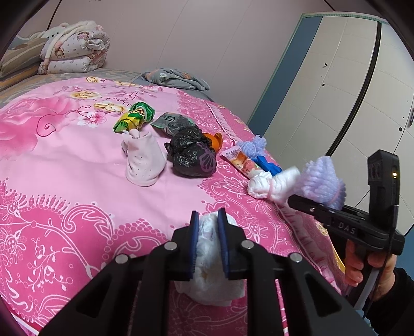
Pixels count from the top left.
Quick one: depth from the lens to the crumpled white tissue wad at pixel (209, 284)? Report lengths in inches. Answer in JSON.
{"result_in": 3.2}
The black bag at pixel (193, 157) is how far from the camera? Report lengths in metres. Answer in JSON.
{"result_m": 0.196}
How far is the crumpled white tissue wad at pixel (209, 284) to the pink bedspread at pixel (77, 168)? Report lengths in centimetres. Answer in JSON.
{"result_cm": 17.6}
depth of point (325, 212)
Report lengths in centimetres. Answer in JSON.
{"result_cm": 13.3}
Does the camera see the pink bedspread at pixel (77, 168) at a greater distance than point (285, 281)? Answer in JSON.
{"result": true}
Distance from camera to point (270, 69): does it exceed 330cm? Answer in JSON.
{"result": false}
